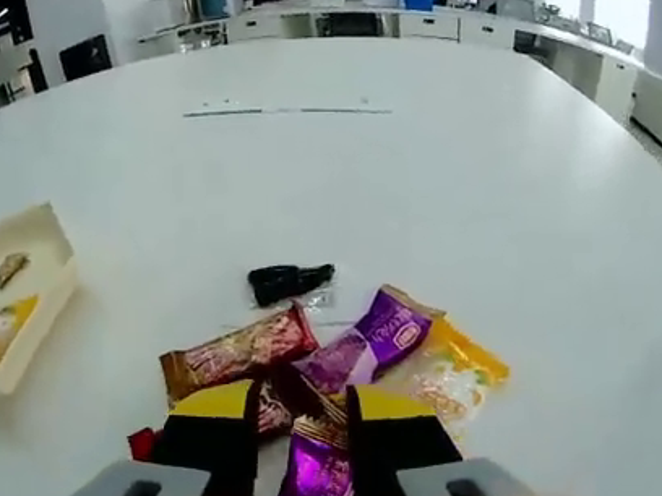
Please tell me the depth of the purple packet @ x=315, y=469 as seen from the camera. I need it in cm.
10.9
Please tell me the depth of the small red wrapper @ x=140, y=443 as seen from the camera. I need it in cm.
12.7
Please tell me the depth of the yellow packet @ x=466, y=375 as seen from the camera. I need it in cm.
14.8
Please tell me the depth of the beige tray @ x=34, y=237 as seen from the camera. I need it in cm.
23.4
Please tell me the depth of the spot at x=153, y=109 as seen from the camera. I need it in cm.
48.6
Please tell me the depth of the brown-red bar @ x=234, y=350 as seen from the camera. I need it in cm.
16.2
